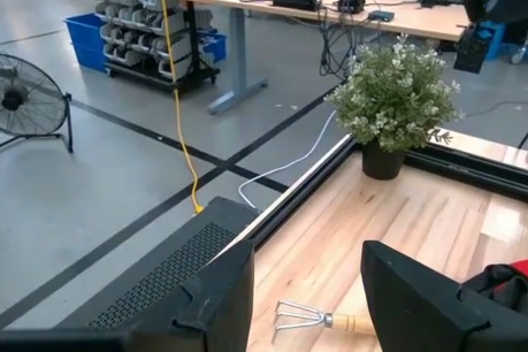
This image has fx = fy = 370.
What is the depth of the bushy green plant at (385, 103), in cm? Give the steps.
Actual span: about 16.6 cm
Edge pixels: (352, 136), (437, 55)
Span in the image = sqrt((437 - 352)^2 + (136 - 55)^2) = 117 px
Distance from the camera = focal length * actual span / span in the image = 370 * 16.6 / 117 = 52.5 cm
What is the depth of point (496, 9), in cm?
24.7
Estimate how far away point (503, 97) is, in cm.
307.3
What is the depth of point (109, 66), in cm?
321.2
